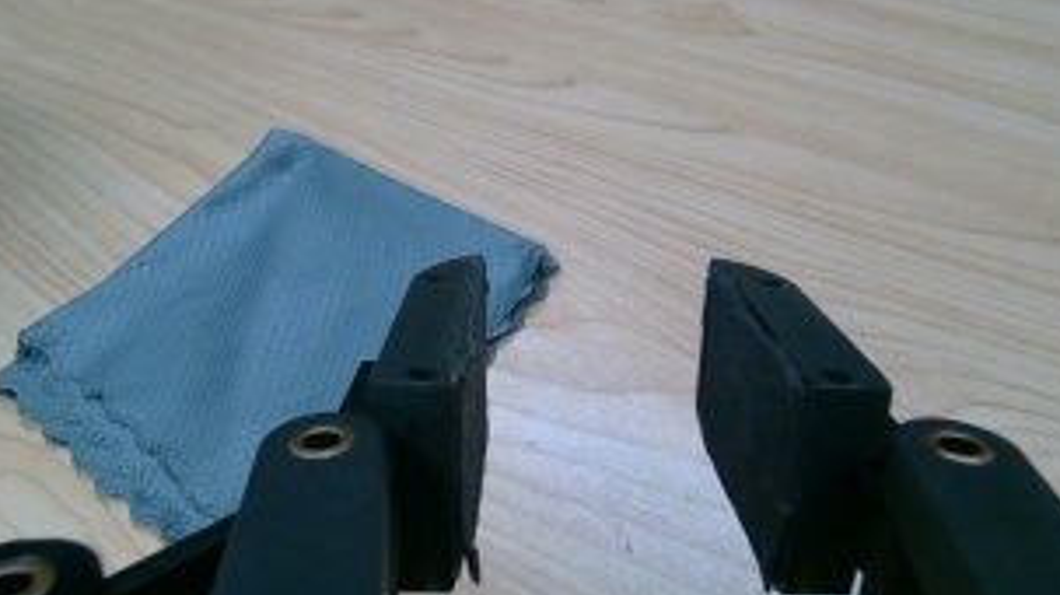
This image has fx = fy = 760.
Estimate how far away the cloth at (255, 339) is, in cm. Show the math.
Actual size ≈ 12.7 cm
Opposite edges: (86, 474), (432, 200)
Apparent size = √((432 − 86)² + (474 − 200)²) = 441 px
Depth = focal length × actual size / apparent size = 760 × 12.7 / 441 = 21.9 cm
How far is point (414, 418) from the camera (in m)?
0.076
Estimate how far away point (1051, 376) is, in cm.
19.2
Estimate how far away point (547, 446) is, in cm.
19.2
